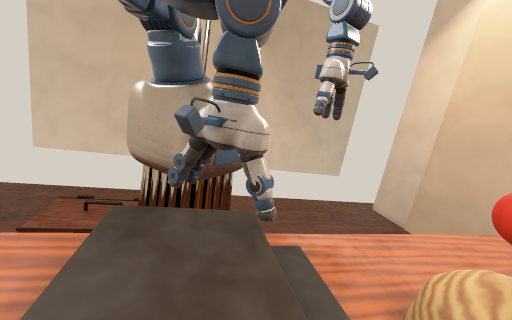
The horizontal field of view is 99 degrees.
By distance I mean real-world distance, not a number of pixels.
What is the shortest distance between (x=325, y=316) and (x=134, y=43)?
11.772 ft

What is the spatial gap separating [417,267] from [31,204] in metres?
2.33

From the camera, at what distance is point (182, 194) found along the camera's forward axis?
68.2 cm

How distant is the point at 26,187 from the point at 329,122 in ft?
13.07

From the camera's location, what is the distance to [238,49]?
23.7 cm

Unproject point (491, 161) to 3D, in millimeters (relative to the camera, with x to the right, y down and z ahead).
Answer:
(1781, 11, 1672)

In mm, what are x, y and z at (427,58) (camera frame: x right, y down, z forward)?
(1823, -1079, 2351)

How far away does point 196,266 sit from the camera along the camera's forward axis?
0.672 ft

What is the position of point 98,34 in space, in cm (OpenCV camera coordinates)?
(-198.3, -158.0, 278.4)

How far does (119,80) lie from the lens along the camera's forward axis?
2968mm

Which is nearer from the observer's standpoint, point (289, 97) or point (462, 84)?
point (462, 84)

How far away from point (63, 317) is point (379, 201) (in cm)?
310.4

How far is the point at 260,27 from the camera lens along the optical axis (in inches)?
9.06

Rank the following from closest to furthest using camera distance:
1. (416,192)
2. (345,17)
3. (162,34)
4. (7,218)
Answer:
(345,17) < (162,34) < (7,218) < (416,192)

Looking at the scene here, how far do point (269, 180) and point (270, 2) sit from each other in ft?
0.62

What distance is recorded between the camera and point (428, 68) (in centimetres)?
233.0

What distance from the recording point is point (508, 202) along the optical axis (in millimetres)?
191

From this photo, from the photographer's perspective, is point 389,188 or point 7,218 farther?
point 389,188

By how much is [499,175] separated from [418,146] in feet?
2.53

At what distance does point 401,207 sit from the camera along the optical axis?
8.055 feet

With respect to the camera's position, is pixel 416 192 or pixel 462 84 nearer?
pixel 462 84

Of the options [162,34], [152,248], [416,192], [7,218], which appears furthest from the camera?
[416,192]

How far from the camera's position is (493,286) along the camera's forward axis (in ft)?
0.64
